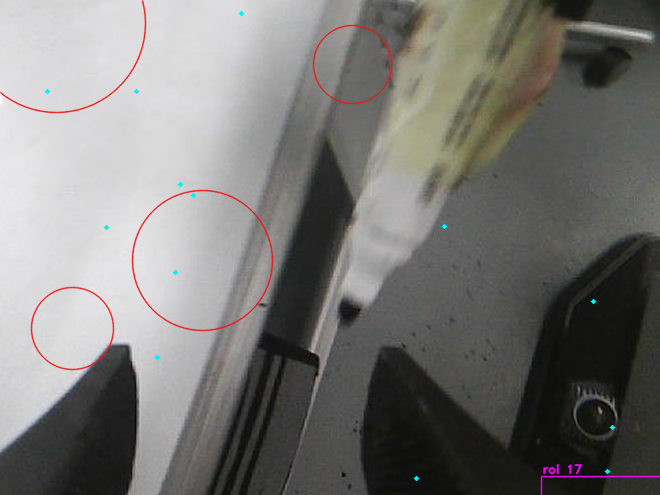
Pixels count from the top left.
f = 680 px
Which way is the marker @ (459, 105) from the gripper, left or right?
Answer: Right.
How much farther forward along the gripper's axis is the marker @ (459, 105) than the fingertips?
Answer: About 1.8 cm.
